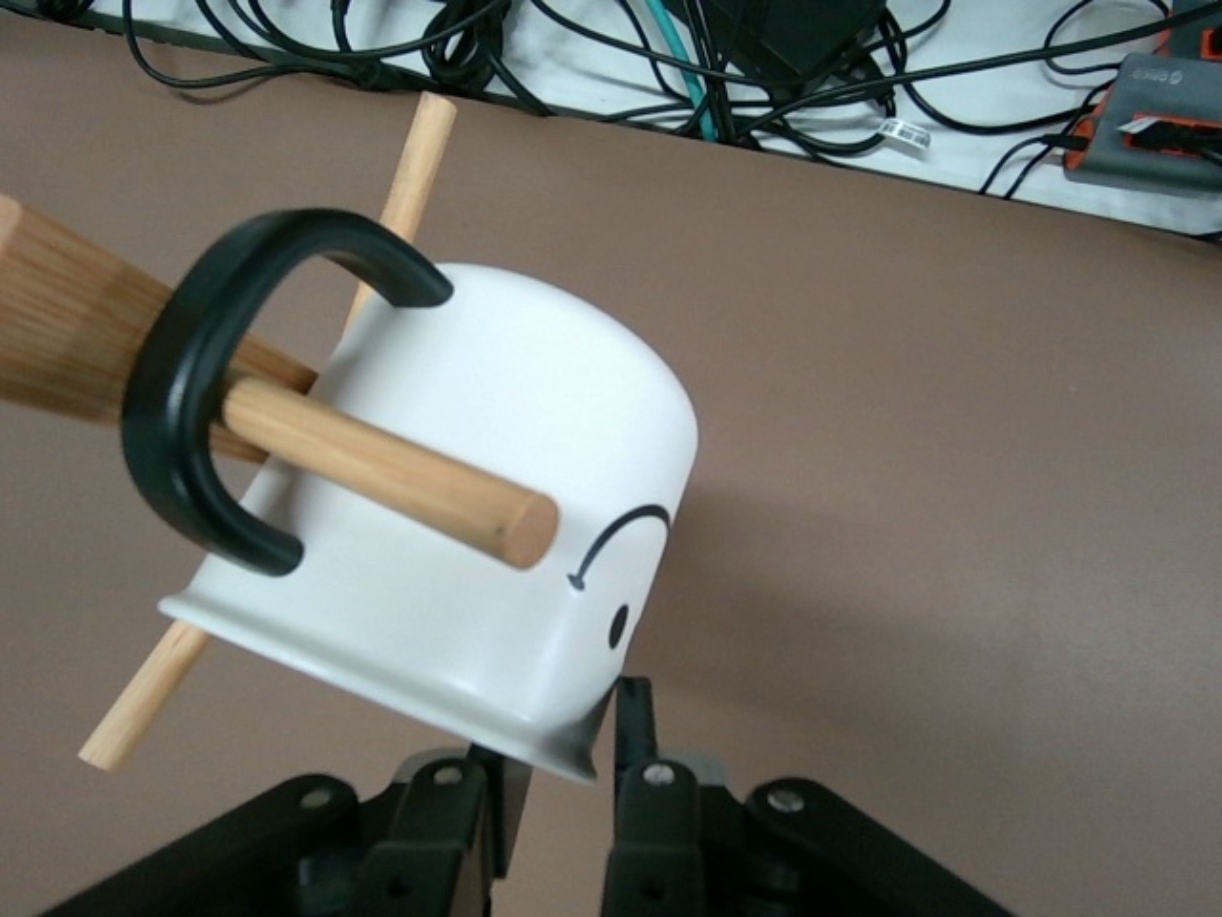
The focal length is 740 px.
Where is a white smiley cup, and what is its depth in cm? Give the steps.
Location: (516, 381)
Endpoints: (372, 700), (542, 283)
Size in pixels = √((542 − 372)² + (700 − 283)²) = 450 px
Physical size ≈ 8.1 cm
Distance = focal length × physical size ÷ size in pixels = 740 × 8.1 ÷ 450 = 13.3 cm
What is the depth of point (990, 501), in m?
0.43
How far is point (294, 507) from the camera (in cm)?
12.4
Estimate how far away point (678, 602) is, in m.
0.42
